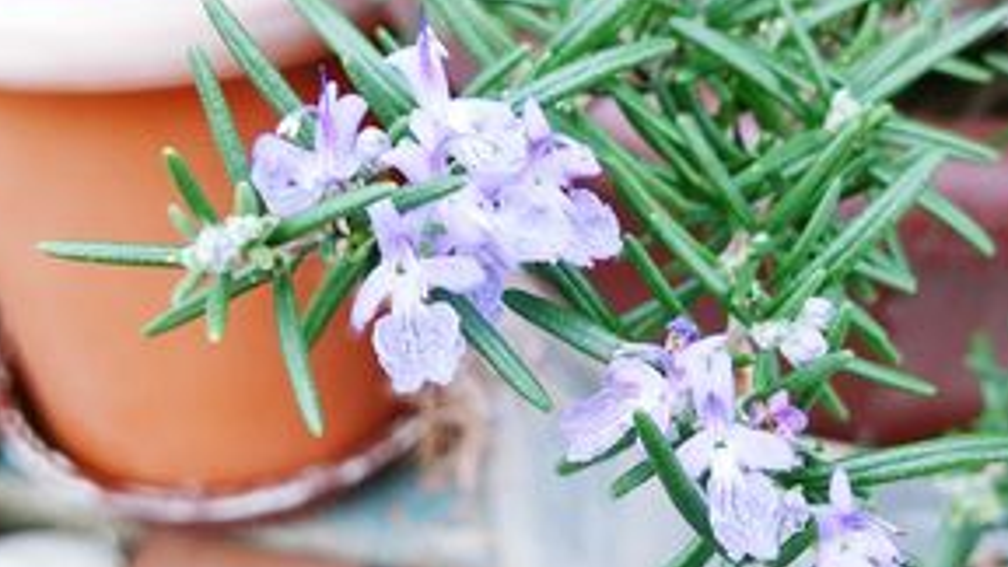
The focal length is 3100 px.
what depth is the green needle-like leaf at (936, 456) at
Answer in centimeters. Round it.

30

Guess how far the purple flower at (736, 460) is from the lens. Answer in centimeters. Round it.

28

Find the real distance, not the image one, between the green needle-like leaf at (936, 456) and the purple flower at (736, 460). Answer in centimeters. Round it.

3

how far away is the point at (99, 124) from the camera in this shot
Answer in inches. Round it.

17

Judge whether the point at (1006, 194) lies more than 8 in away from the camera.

Yes.

